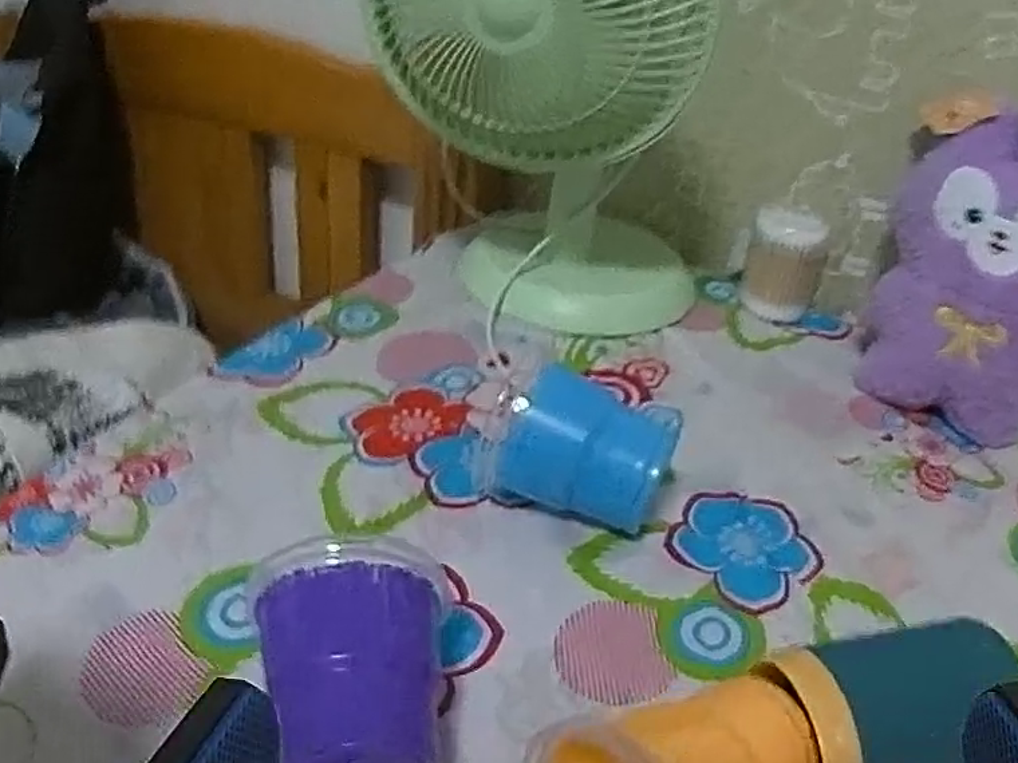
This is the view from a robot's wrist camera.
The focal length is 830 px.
Let me know whether the blue cup exceeds 100 millimetres in width. Yes or no?
no

How far back from the lens is the purple plush toy? In millimeters, please. No need to be exact. Reply in plain English.
Around 462 millimetres.

